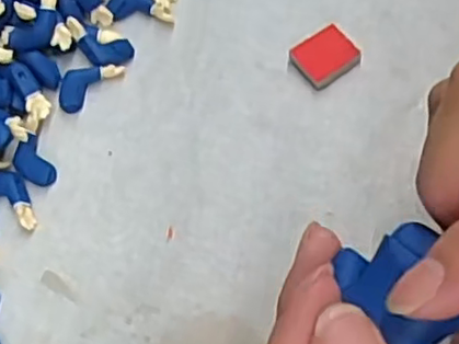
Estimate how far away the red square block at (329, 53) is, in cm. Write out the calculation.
Edges: (299, 74), (351, 39)
Physical size ≈ 2.4 cm
Apparent size = √((351 − 299)² + (74 − 39)²) = 63 px
Focal length ≈ 710 px
Depth = focal length × physical size / apparent size = 710 × 2.4 / 63 = 27.0 cm
